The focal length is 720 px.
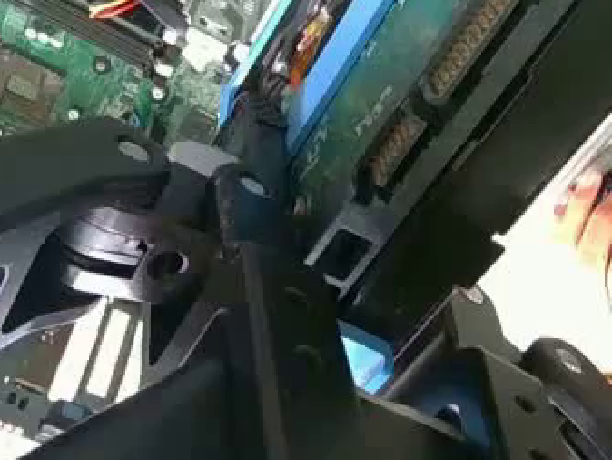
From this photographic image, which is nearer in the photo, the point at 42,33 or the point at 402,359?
the point at 402,359

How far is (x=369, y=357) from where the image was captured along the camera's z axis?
12.6cm

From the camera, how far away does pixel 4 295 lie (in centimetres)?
9.2

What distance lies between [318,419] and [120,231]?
0.045 meters

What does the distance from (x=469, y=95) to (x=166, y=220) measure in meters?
0.050

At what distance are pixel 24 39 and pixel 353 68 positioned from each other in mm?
351

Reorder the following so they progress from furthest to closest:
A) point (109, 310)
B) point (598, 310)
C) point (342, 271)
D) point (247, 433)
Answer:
1. point (109, 310)
2. point (598, 310)
3. point (342, 271)
4. point (247, 433)

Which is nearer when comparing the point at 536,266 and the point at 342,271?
the point at 342,271

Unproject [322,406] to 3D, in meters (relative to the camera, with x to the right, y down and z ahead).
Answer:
(0.002, 0.018, 0.075)

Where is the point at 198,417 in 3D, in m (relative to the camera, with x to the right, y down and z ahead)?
(-0.011, 0.019, 0.074)

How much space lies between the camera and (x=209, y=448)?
72 millimetres

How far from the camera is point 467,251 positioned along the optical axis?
12.5 cm

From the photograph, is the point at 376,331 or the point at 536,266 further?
the point at 536,266

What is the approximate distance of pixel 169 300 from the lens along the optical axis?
0.350 feet

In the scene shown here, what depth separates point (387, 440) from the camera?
8.4 cm

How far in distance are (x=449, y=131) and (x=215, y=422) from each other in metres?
0.063

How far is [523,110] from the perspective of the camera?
0.113 metres

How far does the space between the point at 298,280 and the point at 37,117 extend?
40.8 cm

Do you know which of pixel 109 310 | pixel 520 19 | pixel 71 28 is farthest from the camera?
pixel 109 310

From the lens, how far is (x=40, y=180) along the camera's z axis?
9.1 cm

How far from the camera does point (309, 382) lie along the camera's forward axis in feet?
0.254

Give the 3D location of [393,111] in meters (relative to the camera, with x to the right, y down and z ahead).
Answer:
(0.014, -0.019, 0.117)

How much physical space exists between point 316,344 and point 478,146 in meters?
0.049
